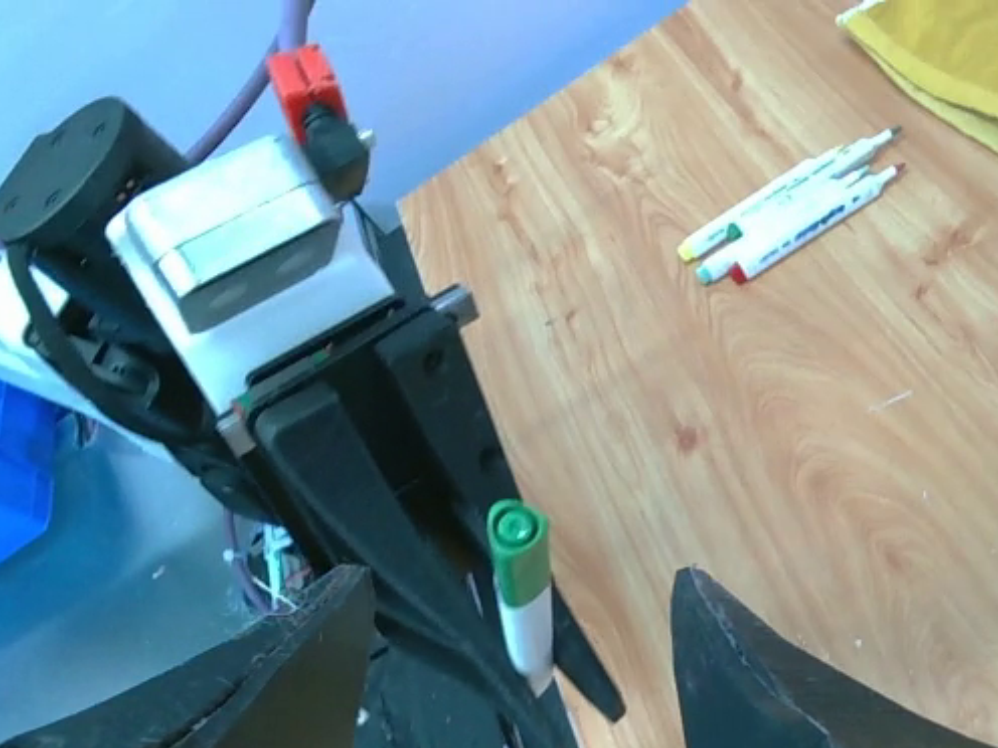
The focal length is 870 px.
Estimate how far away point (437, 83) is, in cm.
66.1
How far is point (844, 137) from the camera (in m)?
0.514
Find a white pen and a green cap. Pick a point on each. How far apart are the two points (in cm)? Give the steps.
White pen: at (815, 220), depth ≈ 48.5 cm
Green cap: at (518, 527), depth ≈ 18.7 cm
Offset across the image ≈ 21.9 cm
Depth offset = 48.5 − 18.7 = 29.8 cm
Distance = √(offset across the image² + depth offset²) = √(21.9² + 29.8²) = 37.0 cm
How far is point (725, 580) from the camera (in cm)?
42.1
